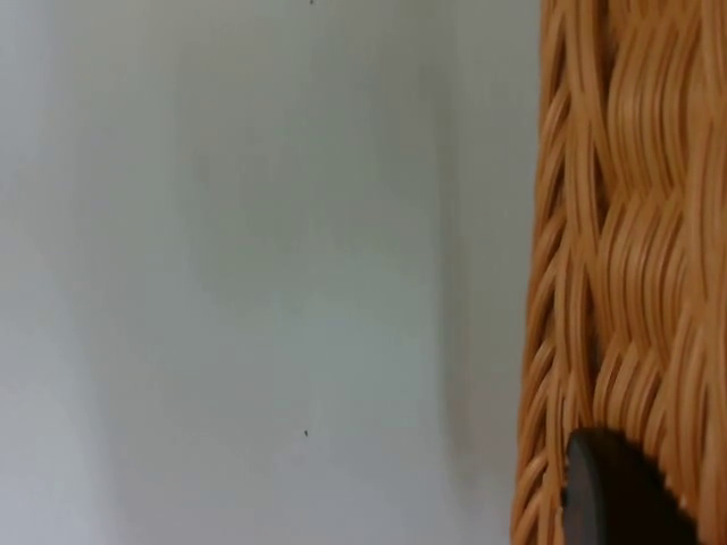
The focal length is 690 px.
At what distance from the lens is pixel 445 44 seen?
23.5 cm

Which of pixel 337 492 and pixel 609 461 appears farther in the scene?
pixel 337 492

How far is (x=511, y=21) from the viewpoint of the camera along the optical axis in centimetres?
23.5

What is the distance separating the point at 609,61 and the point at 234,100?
0.111 meters

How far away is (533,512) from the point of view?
0.531 feet

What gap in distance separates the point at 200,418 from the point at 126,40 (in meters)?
0.111

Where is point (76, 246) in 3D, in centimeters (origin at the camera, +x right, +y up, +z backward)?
(-8.0, 1.1, -19.4)

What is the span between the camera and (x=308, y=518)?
23.7cm

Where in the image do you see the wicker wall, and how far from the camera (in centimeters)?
(619,261), 13.2 centimeters

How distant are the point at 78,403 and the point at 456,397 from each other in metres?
0.128

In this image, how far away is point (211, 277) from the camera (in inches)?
8.30

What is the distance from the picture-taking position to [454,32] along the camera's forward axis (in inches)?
9.28

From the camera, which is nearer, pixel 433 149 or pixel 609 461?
pixel 609 461

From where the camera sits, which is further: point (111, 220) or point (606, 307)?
point (111, 220)

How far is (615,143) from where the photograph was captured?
135mm

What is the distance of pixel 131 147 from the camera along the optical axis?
19.7 cm

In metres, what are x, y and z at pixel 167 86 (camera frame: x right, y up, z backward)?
(-0.057, 0.056, -0.199)

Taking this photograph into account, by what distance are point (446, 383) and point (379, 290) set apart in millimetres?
45
